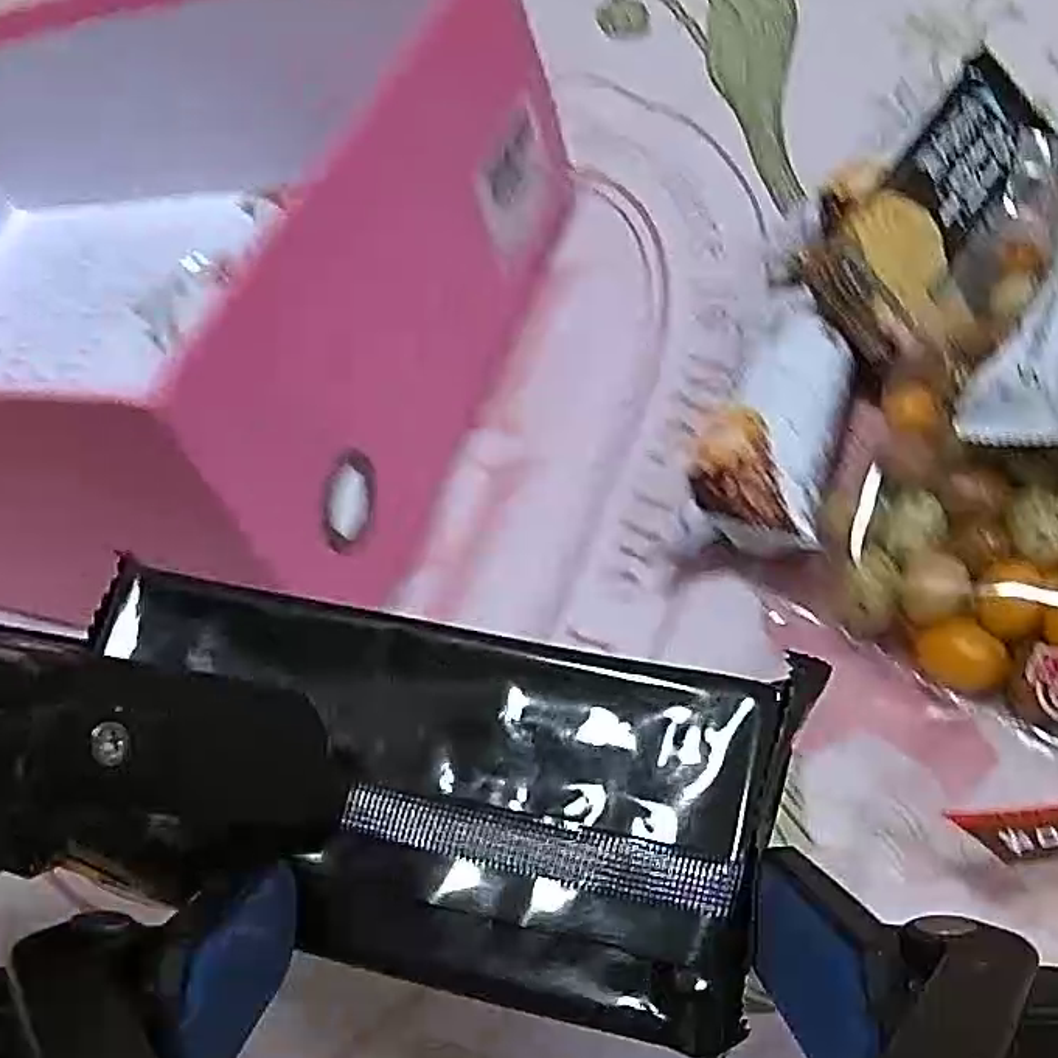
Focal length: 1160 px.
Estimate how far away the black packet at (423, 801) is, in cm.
15.0
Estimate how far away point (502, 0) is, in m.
0.309
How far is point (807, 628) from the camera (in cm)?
27.7
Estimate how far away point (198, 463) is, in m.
0.229
